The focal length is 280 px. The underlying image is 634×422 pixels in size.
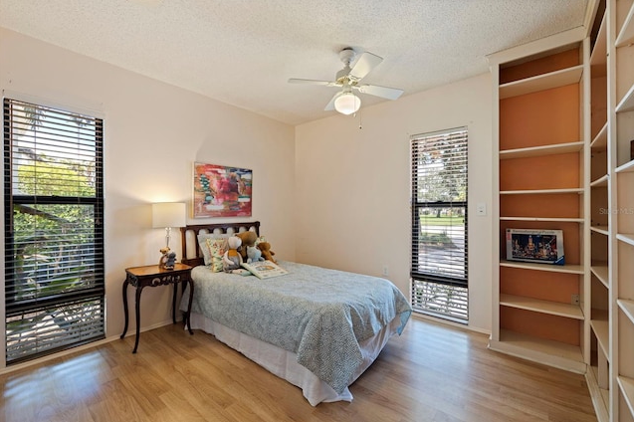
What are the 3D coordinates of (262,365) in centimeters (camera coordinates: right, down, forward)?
(-45, 126, 231)

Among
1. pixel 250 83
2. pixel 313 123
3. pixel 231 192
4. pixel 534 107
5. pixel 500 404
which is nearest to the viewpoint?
pixel 500 404

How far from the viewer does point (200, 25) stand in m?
2.17

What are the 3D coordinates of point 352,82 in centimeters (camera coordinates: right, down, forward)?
(31, -111, 244)

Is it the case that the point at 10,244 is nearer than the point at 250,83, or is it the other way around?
the point at 10,244

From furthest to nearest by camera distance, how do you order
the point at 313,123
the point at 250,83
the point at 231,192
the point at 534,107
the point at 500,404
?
the point at 313,123 → the point at 231,192 → the point at 250,83 → the point at 534,107 → the point at 500,404

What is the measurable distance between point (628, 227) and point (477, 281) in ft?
6.08

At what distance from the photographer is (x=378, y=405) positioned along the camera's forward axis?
6.11 feet

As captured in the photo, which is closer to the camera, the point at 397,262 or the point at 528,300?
the point at 528,300

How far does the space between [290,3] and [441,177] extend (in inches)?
93.2

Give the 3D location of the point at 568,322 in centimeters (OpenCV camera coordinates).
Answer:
(221, 99, 250)

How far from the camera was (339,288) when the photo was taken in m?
2.46

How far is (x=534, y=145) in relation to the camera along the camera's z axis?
2628mm

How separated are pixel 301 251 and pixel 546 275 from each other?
3.16 m

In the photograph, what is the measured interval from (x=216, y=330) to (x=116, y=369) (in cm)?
82

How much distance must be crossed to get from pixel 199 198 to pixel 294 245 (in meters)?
1.82

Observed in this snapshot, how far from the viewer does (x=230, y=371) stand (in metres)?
2.25

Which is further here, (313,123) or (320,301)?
(313,123)

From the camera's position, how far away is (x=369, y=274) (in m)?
3.83

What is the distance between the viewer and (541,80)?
2.41 meters

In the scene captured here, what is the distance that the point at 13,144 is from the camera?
2263 millimetres

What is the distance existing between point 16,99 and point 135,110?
0.87 metres

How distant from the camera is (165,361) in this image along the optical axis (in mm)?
2383
